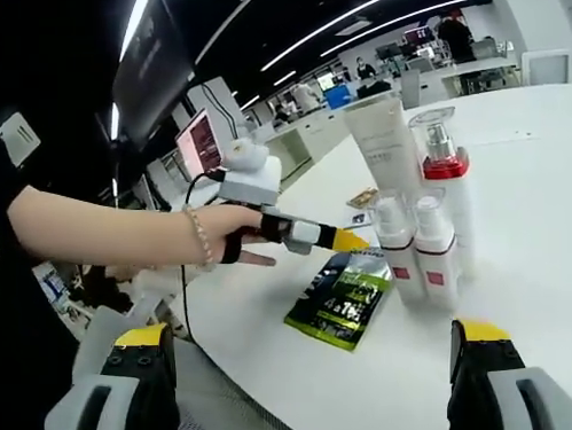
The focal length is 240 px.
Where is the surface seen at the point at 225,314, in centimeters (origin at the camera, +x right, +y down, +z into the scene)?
(-10.6, 16.8, 37.9)

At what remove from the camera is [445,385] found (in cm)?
12.3

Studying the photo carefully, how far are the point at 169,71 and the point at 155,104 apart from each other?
0.162 metres

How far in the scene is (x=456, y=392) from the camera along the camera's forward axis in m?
0.054

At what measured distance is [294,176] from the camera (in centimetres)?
385.6

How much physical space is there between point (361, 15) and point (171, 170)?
17.931ft

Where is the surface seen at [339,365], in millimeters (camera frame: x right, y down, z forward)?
(49, 148, 200)

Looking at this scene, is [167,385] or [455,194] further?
[455,194]

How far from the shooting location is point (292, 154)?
12.983 ft

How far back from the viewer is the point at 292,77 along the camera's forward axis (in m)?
4.967

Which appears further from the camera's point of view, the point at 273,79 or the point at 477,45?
the point at 273,79

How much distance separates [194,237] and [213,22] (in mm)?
3673

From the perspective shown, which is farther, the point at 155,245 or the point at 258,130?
the point at 258,130

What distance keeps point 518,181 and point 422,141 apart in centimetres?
25.2

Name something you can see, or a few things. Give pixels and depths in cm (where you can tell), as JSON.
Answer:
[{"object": "red band", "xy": [445, 173]}, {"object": "tall white tube", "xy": [385, 151], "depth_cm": 19.1}]

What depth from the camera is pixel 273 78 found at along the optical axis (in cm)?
497.9

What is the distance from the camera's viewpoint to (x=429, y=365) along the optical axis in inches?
5.82

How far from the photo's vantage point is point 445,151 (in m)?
0.152
